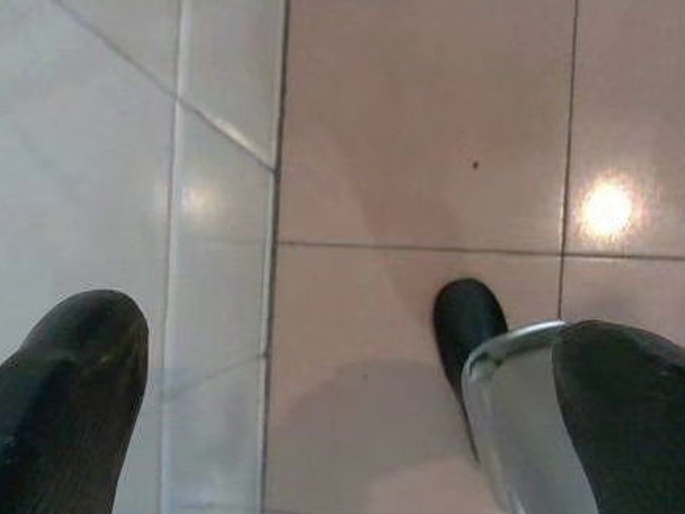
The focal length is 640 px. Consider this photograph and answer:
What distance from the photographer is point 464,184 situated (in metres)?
0.656

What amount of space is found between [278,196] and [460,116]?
0.672ft

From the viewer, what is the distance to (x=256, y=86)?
616 millimetres

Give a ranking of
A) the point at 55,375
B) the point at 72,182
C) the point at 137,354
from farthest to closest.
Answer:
the point at 72,182 > the point at 137,354 > the point at 55,375

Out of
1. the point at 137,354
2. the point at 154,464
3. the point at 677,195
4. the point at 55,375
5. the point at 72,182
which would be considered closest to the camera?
the point at 55,375

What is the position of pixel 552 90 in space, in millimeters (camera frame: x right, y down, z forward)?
(206, -164, 647)

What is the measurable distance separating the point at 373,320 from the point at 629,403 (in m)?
0.595

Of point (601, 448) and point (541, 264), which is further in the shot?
point (541, 264)

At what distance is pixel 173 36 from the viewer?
43.7cm

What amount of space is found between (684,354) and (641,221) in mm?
615

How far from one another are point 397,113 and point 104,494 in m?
0.613

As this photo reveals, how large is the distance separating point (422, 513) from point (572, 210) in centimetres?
34.9

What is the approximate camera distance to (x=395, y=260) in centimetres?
67.4

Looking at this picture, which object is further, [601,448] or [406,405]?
[406,405]

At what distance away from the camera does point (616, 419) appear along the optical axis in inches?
3.33

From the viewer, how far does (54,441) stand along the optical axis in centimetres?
6.6

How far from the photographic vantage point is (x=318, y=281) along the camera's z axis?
26.84 inches

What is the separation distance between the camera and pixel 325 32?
0.674m

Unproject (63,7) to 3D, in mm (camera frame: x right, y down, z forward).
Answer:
(-138, -123, 313)

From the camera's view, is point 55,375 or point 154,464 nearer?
point 55,375

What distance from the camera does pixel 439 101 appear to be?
0.659 metres

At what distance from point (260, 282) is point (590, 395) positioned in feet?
1.964

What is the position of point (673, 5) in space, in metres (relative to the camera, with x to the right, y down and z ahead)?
(0.317, -0.241, 0.639)
